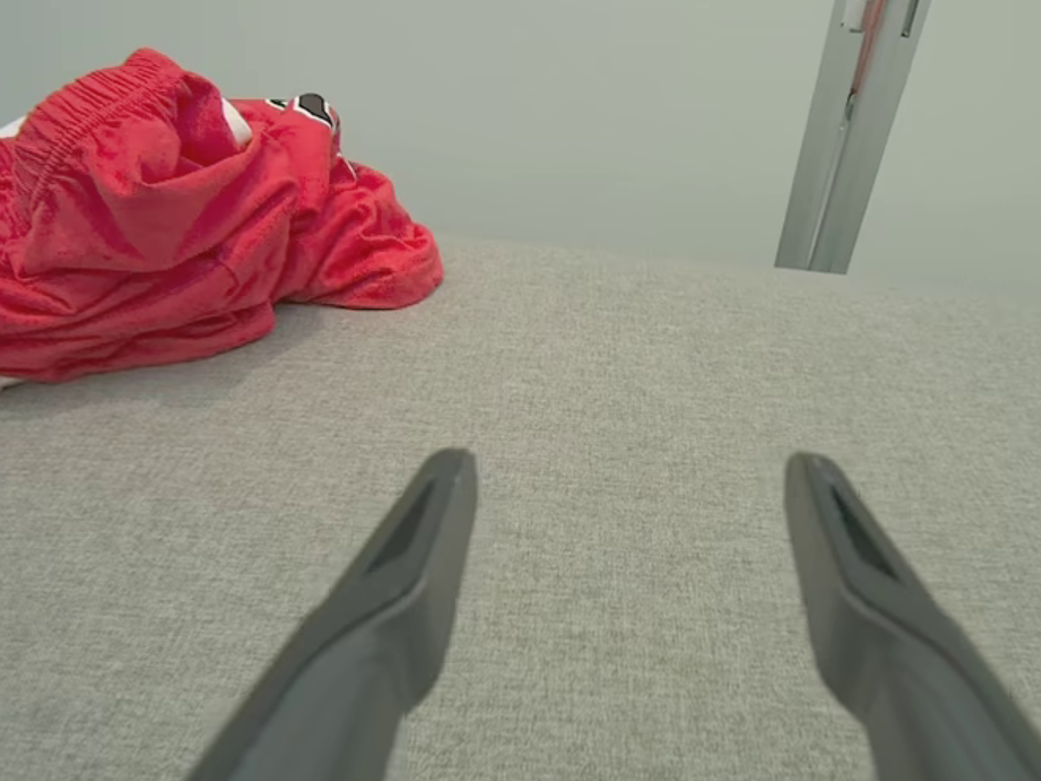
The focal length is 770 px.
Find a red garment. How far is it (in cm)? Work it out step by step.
Position in the image: (98, 241)
Edge pixels: (63, 88), (133, 366)
Apparent size = √((133 − 63)² + (366 − 88)²) = 287 px
Actual size ≈ 10.2 cm
Depth = focal length × actual size ÷ apparent size = 770 × 10.2 ÷ 287 = 27.4 cm
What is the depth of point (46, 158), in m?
0.237
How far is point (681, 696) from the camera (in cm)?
20.4
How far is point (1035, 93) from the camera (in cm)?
66.8
